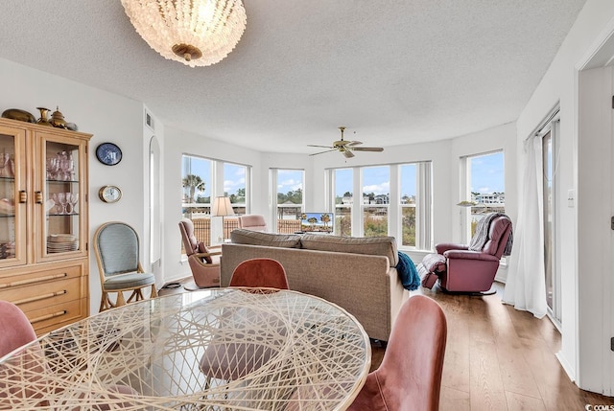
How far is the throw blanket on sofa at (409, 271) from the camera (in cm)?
270.1
